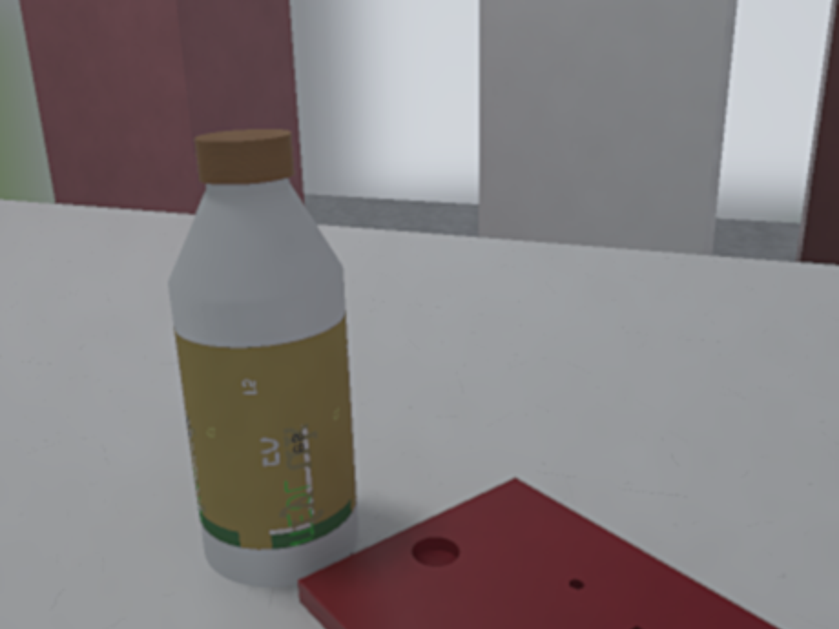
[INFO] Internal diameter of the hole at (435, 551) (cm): 1.7
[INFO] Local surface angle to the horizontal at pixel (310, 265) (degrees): 61
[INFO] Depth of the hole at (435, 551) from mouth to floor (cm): 0.6
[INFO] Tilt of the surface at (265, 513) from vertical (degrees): 0
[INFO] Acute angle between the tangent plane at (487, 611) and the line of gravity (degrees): 90
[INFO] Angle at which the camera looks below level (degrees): 20
